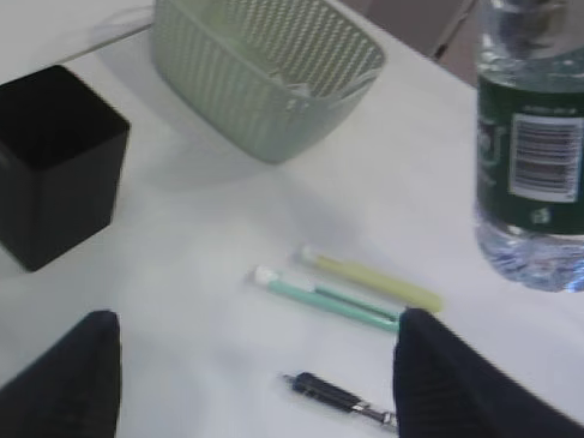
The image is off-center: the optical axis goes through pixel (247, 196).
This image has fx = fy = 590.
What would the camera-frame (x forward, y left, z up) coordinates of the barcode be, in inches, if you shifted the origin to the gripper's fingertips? [3.8, -4.2, 2.0]
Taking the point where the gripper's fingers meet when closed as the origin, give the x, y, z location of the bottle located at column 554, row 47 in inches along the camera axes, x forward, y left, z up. [3.3, -4.0, 3.3]
